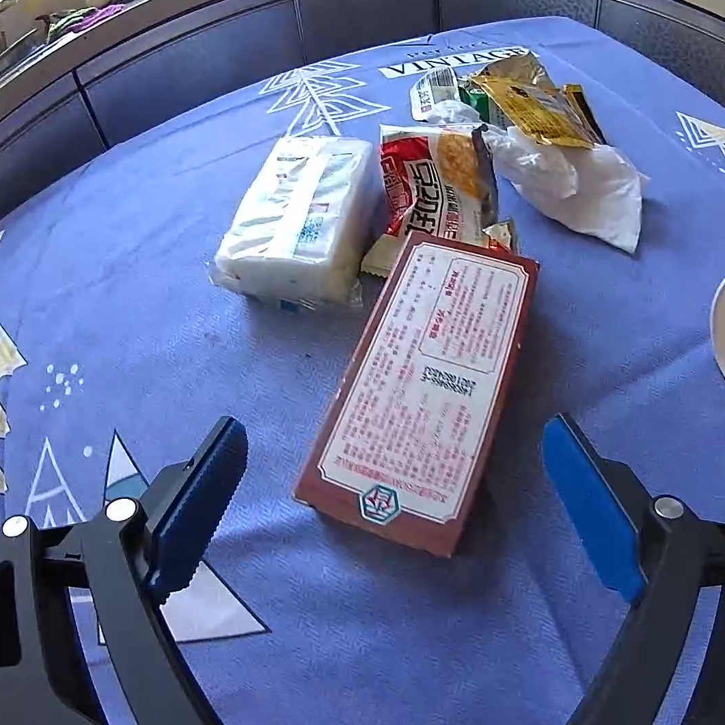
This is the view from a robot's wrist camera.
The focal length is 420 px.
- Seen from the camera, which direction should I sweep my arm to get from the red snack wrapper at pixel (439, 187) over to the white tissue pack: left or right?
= left
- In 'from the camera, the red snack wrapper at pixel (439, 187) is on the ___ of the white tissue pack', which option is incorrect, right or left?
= left
